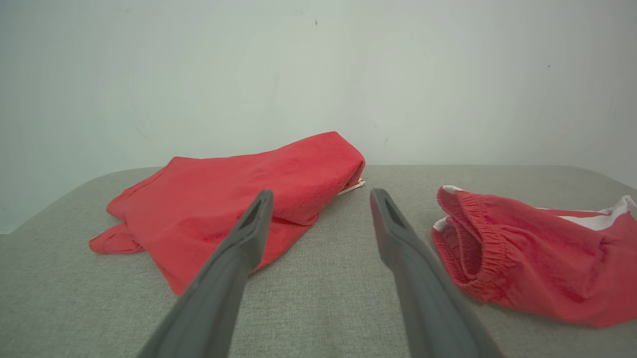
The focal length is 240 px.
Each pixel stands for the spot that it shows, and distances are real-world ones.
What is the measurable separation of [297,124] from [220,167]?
0.909ft

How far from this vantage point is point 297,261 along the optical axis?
0.800ft

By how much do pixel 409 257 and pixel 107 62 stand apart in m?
0.709

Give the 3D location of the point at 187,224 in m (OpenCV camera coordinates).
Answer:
(-0.122, 0.032, 0.220)

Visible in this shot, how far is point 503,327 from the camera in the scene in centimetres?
19.4

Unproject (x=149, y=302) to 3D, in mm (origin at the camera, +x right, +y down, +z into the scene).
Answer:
(-148, 98, 203)

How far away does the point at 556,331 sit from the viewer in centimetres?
19.0

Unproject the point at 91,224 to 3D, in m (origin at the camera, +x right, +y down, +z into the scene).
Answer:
(-0.287, 0.044, 0.292)

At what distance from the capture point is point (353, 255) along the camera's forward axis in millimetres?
252

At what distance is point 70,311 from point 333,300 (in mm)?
226

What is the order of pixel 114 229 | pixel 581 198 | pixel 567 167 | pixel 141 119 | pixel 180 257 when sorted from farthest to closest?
pixel 141 119
pixel 567 167
pixel 581 198
pixel 114 229
pixel 180 257

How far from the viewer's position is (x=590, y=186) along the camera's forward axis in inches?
15.50

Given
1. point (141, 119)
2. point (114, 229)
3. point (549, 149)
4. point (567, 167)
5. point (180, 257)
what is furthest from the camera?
point (549, 149)

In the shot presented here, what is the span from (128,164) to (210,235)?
0.563 metres

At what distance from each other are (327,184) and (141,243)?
189mm

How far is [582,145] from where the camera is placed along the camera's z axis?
0.667 meters

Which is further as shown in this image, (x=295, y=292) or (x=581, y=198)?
(x=581, y=198)

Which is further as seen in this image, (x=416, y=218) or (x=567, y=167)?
(x=567, y=167)

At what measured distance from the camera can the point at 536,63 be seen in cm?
55.6

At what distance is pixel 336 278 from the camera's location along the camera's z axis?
22.8 cm

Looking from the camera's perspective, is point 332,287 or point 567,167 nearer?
point 332,287

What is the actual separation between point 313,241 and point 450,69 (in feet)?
1.775

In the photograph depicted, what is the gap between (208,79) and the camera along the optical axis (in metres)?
0.528
